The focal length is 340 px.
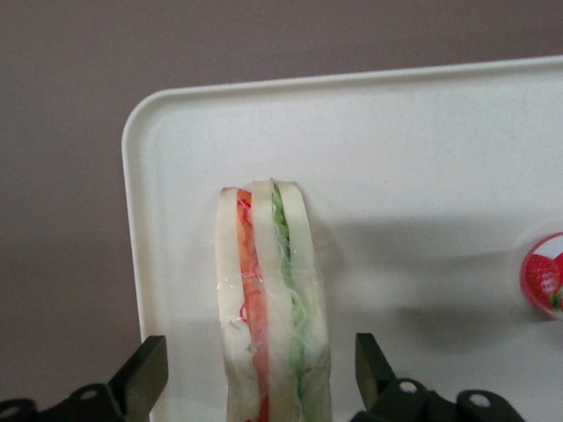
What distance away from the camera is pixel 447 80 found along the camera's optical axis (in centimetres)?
18.8

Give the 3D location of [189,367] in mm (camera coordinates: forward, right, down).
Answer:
(228, -64, 102)

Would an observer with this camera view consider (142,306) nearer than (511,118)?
No

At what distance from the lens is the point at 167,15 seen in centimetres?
20.5

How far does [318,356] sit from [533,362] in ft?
0.490

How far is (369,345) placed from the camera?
5.23 inches

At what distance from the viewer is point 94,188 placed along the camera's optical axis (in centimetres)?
22.5

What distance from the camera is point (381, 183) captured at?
0.651ft

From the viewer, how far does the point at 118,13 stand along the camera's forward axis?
208 millimetres

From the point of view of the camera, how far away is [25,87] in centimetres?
22.2

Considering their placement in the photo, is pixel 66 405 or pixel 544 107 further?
pixel 544 107

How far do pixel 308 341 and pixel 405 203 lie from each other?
0.340 feet

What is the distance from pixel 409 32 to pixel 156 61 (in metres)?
0.150

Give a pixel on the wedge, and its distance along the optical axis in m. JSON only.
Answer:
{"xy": [273, 307], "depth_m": 0.144}

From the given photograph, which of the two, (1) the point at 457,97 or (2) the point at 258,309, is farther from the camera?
(1) the point at 457,97

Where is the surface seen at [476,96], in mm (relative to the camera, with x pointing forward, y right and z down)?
(187, 106, -66)

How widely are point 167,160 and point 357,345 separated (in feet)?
0.504

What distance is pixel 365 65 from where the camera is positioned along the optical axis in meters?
0.194
